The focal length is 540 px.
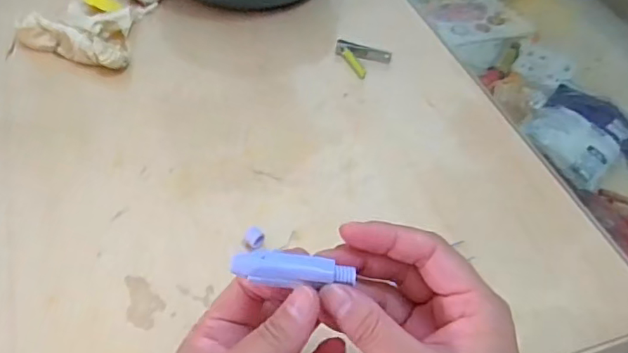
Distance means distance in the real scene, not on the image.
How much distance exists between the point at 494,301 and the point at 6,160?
1.208 feet

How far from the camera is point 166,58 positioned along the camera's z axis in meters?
0.52

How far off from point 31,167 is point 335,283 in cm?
28.9

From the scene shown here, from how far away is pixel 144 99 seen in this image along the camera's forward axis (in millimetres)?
471

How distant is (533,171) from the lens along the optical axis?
0.44 m

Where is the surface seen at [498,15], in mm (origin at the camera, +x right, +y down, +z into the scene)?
(300, -261, 883)

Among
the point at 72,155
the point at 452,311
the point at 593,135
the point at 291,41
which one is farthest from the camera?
the point at 593,135

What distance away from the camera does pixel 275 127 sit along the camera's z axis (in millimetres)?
459

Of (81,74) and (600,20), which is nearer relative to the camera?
(81,74)

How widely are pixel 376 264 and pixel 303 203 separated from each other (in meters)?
0.16

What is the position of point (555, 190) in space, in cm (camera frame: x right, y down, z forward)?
(18.9, 1.1, 42.6)

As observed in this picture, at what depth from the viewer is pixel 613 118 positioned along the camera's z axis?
0.71 m

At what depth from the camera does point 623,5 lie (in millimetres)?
1636

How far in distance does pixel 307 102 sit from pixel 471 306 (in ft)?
0.95

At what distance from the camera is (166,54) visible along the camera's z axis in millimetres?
525

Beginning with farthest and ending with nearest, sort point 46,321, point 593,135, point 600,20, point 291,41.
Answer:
point 600,20
point 593,135
point 291,41
point 46,321

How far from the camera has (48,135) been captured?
43.3 centimetres

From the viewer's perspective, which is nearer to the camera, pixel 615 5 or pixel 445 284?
pixel 445 284

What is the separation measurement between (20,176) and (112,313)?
0.14 metres

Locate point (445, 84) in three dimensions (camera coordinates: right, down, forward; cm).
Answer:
(12.3, -8.6, 50.7)

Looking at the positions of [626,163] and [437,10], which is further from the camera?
[437,10]

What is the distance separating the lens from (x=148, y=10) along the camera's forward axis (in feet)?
1.84

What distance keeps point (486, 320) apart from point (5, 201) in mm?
339
